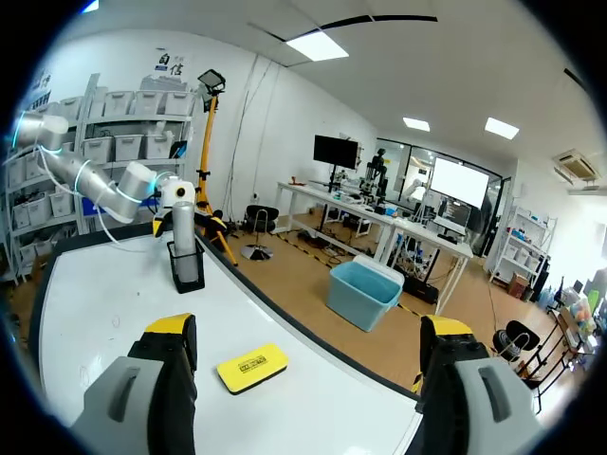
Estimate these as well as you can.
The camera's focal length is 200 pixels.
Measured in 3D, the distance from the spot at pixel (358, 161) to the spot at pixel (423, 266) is 169 cm.
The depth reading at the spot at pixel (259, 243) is 245 cm.
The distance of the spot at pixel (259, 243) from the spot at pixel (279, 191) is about 72 cm.
